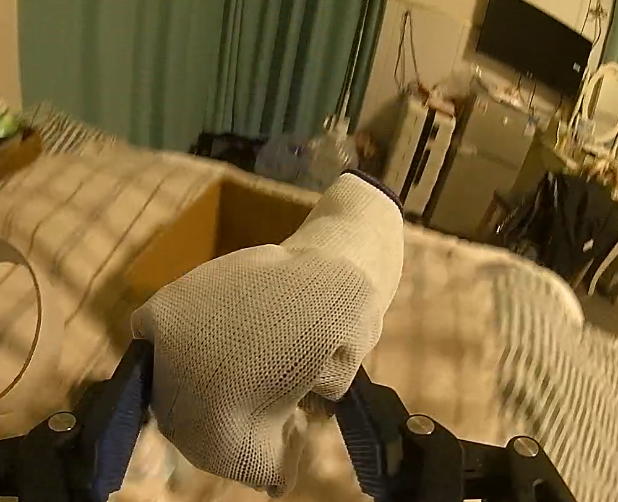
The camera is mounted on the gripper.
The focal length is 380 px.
what depth is point [138, 478] at
Round it. Point [138, 478] appears at a camera distance of 24 centimeters.
If I'm looking through this camera, how far away is point [531, 117]? Round it. From the lens, point [531, 117] is about 170 centimeters away.
Of point [155, 93] and point [451, 38], which is a longer way from the camera? Given point [155, 93] and point [451, 38], the farther one from the lens is point [451, 38].
distance from camera to point [469, 401]? Round it. Point [469, 401] sits 34 centimeters from the camera.
What's the 3D distance point [138, 478] to point [155, 93]? Round it. The segment joining point [138, 478] and point [155, 93] has a length of 170 centimeters.
From the camera's point of view, which is nearer: point [172, 329] or point [67, 33]? Of point [67, 33] and point [172, 329], the one nearer the lens is point [172, 329].
